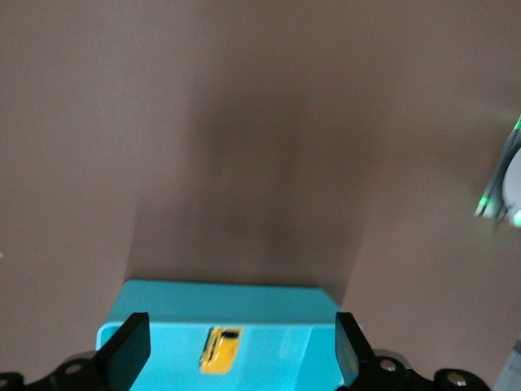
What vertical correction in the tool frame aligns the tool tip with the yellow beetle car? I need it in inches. Down 7.2 inches
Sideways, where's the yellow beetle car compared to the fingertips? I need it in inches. Left 2.0 inches
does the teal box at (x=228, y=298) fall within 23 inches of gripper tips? Yes
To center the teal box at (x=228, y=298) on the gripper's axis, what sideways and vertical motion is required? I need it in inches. Left 1.4 inches, down 3.6 inches
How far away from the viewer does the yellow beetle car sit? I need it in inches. 18.1 inches
